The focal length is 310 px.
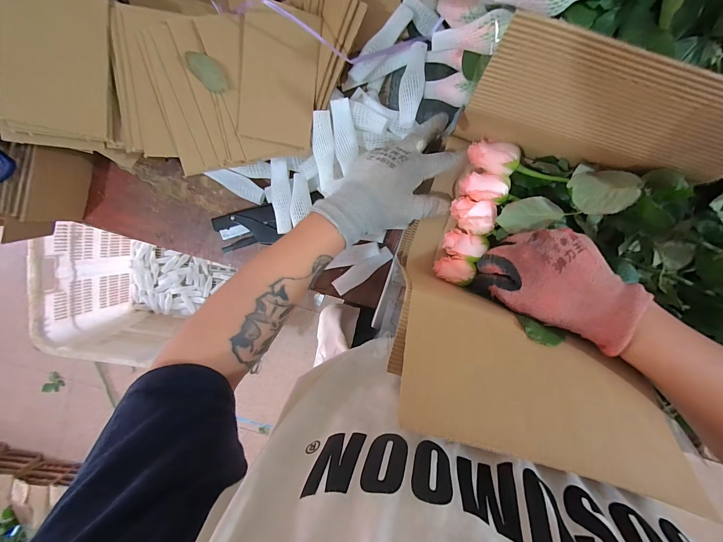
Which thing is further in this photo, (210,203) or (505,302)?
(210,203)

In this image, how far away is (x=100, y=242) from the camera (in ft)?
3.722

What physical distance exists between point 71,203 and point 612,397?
65.5 cm

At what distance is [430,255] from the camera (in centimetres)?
34.6

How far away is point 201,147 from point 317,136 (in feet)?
0.426

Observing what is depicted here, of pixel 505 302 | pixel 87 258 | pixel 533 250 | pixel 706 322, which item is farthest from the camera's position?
pixel 87 258

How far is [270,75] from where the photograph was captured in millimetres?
340

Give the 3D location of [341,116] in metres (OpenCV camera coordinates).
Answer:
(-0.024, -0.182, 0.366)

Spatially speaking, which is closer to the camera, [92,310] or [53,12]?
[53,12]

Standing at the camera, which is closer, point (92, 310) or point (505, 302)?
point (505, 302)

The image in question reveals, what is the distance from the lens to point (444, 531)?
142 mm

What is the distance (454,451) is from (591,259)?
191 millimetres

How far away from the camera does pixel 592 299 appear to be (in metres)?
0.244

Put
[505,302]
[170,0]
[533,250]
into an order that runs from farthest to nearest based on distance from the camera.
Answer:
1. [170,0]
2. [505,302]
3. [533,250]

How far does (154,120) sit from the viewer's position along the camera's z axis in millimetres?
330

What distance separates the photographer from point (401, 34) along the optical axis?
1.176 feet

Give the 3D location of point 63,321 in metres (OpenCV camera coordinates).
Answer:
(-1.024, 0.172, 1.066)

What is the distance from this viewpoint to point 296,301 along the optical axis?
30.2 cm

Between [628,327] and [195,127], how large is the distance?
44.1 centimetres

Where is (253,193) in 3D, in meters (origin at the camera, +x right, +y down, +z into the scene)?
(-0.147, -0.106, 0.424)

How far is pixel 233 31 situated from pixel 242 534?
41.6 centimetres

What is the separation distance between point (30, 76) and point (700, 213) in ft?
2.379

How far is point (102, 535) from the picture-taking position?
0.143 metres
